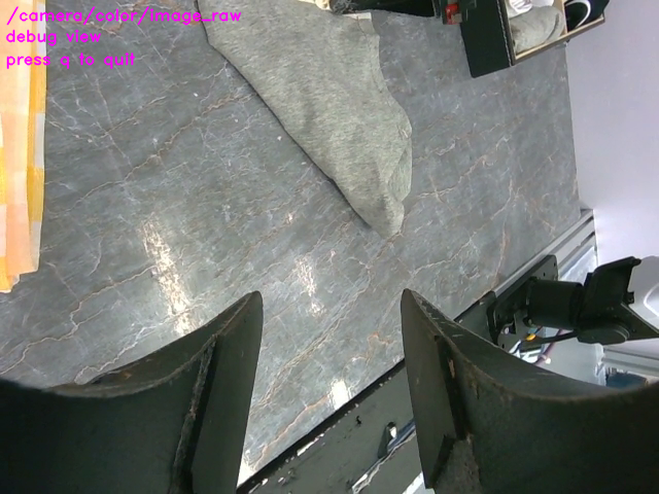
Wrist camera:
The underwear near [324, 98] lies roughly 6.9 inches from the fingertips.
